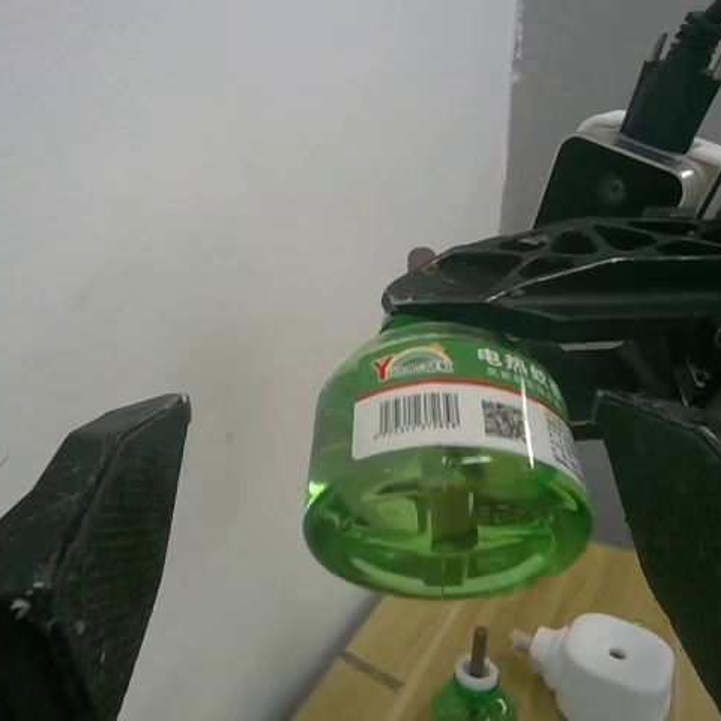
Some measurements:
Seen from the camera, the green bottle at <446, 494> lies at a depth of 85 millimeters.
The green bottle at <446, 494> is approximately 41 millimeters in width.
